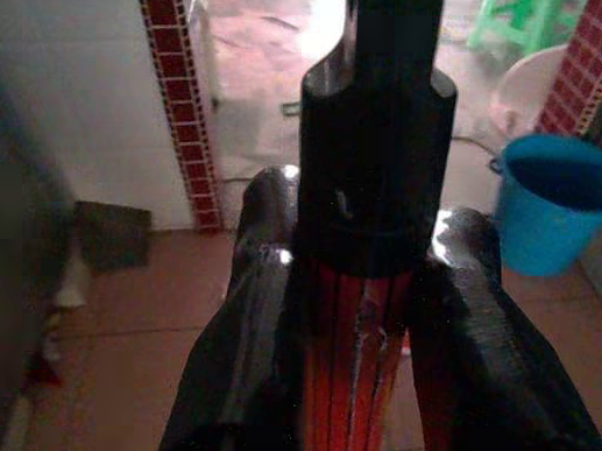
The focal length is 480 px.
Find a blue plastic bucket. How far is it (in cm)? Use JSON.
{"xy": [542, 217], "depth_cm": 94.6}
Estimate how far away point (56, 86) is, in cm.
88.7
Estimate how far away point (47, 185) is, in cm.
95.8
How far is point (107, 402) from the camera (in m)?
0.87
